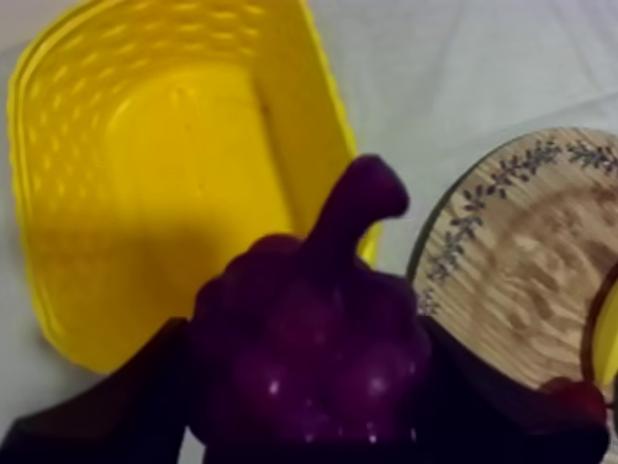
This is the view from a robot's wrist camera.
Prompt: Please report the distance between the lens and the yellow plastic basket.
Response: 35.7 cm.

